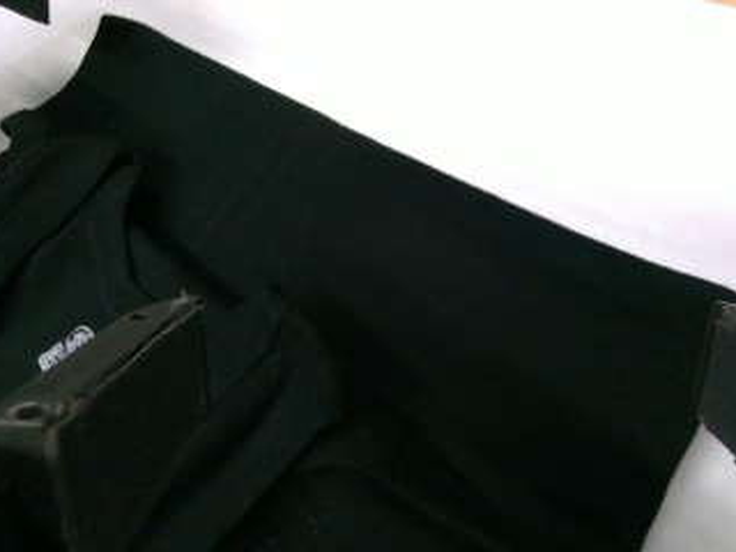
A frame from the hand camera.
> Distance of the spot at pixel (155, 123) from the lens?
Options: 189 mm | 272 mm | 131 mm
272 mm
> Distance of the spot at pixel (709, 486) from the lens?
Options: 64 mm | 128 mm | 32 mm
128 mm
> Distance of the spot at pixel (95, 385) from the lens?
Options: 63 mm | 32 mm | 124 mm
63 mm
> Distance of the spot at pixel (679, 458) from the lens?
Options: 211 mm | 132 mm | 543 mm | 339 mm
132 mm
> Distance of the spot at pixel (233, 31) from the lens?
Options: 1073 mm | 565 mm | 157 mm | 298 mm
298 mm
> Distance of the spot at pixel (359, 311) from the lens?
Options: 269 mm | 182 mm
182 mm
> Does the spot at pixel (656, 249) lie beyond 70 mm of the camera?
Options: No | Yes
Yes
